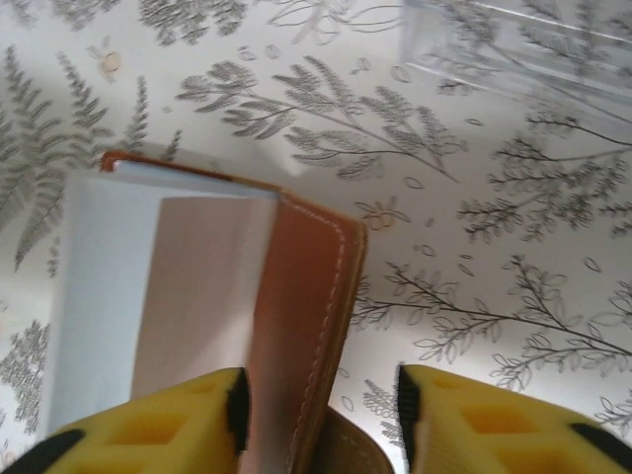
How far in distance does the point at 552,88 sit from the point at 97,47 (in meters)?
0.17

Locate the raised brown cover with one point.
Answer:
(306, 286)

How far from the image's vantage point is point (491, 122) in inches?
4.89

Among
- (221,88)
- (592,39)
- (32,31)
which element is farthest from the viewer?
(32,31)

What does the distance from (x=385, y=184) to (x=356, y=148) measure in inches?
0.64

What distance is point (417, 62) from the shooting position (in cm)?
12.8

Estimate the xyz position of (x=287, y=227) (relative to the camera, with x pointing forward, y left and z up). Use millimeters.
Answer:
(123, 10, 3)

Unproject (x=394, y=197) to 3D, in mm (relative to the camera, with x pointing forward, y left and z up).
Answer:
(134, -26, 13)

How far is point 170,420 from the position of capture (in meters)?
0.07

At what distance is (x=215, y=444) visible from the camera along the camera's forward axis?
6.7 cm

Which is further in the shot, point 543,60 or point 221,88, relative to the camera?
point 221,88

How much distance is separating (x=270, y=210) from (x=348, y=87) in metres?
0.05

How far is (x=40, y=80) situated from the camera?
0.17 metres

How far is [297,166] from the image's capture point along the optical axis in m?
0.14

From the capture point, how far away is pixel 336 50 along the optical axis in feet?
0.44

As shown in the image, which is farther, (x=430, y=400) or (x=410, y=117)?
(x=410, y=117)

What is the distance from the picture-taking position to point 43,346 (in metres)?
0.18

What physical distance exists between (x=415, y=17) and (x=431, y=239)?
74 mm
